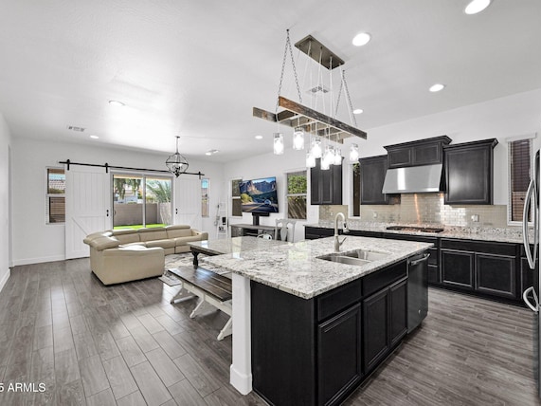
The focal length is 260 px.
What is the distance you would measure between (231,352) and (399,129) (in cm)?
460

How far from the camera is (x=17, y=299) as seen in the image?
386cm

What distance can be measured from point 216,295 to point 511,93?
4.68m

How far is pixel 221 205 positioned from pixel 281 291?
8.05 meters

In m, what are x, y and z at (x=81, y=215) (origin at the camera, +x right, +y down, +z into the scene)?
(-4.71, 0.32, 6.77)

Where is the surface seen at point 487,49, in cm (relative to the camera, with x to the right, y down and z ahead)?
(218, -153, 255)

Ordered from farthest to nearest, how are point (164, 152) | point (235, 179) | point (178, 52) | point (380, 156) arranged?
point (235, 179) > point (164, 152) > point (380, 156) > point (178, 52)

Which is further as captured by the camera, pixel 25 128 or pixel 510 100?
pixel 25 128

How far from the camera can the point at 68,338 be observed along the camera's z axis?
8.95 feet

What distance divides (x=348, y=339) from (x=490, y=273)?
2.93 m

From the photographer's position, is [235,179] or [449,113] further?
[235,179]

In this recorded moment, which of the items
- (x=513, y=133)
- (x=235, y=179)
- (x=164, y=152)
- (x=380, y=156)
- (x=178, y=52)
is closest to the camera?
(x=178, y=52)

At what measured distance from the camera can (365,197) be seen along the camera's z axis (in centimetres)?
509

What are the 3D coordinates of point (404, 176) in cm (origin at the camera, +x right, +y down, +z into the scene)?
(229, -45, 441)

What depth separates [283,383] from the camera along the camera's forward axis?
166 cm

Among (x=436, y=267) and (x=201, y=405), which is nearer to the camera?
(x=201, y=405)

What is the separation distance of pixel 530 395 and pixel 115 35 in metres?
4.31

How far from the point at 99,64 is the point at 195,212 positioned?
6213 millimetres

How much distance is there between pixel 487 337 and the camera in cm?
253

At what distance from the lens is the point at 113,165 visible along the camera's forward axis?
7.31 metres

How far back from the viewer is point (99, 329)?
2895 mm

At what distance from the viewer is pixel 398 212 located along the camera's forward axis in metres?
4.85

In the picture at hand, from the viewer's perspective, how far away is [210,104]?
4.08 metres
